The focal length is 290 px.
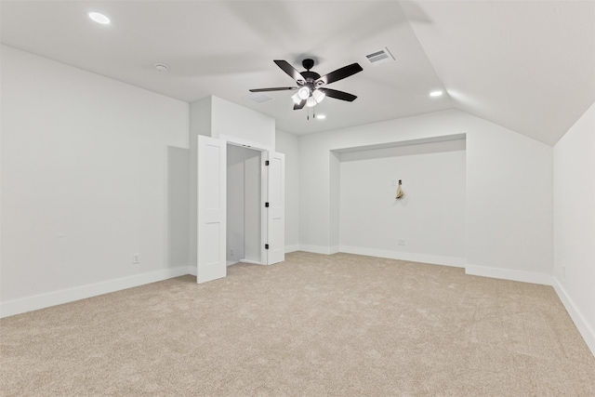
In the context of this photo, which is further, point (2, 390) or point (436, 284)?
point (436, 284)

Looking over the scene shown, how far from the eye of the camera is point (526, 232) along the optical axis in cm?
434

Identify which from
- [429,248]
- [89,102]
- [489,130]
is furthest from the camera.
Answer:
[429,248]

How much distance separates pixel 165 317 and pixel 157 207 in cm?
190

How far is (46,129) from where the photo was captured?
130 inches

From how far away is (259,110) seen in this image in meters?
5.10

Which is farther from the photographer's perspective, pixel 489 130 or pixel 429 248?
pixel 429 248

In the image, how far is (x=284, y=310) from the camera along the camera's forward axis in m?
3.12

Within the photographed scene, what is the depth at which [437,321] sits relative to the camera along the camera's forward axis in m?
2.87

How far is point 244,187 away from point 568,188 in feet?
15.7

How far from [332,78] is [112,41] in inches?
88.2

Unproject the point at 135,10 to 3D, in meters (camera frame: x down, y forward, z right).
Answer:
(-1.57, 2.45, -1.36)

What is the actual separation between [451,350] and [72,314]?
11.8ft

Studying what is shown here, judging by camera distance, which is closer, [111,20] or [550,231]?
[111,20]

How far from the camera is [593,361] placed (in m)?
2.15

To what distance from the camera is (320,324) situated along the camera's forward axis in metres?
2.80

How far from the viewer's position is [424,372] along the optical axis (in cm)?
201

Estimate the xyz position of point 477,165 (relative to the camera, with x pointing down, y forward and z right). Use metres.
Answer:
(-0.54, 4.73, 2.90)

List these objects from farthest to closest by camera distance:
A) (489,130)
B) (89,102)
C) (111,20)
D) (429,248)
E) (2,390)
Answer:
(429,248) → (489,130) → (89,102) → (111,20) → (2,390)

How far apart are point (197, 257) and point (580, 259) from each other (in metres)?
4.29

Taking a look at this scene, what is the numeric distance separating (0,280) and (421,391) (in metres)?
3.99

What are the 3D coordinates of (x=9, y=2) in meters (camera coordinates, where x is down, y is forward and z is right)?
(-1.60, 2.38, -2.34)

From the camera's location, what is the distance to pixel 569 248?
3.17 m
